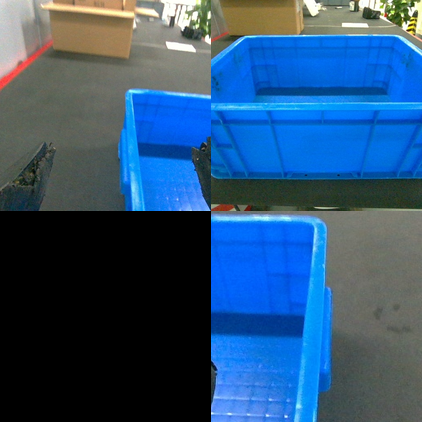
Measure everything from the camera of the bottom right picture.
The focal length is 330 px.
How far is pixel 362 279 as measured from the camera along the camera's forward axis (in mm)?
592

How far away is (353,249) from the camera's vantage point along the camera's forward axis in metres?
0.672

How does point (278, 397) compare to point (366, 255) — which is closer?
point (278, 397)

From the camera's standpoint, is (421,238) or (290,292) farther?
(421,238)

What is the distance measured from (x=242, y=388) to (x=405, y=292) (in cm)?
32.1

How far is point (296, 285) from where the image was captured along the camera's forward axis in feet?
1.446

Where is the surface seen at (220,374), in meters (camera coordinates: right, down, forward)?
(-0.123, 0.074, 0.416)

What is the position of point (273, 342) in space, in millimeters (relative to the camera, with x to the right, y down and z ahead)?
(-60, 36, 452)

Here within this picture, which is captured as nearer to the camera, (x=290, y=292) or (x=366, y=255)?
(x=290, y=292)

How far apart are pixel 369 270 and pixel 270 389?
31.7cm

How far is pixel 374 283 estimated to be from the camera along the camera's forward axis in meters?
0.586

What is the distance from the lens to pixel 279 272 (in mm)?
424

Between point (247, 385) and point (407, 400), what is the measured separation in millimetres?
199

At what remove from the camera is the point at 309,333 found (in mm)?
260

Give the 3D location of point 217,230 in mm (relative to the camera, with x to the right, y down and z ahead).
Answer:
(-117, -102, 384)

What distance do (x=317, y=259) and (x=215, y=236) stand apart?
143mm

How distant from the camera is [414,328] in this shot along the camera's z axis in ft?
1.638

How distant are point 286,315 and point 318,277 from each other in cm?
18.2

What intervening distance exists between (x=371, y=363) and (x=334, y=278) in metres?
0.203

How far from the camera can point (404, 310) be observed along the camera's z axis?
53.0 centimetres

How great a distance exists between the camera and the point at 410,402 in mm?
402
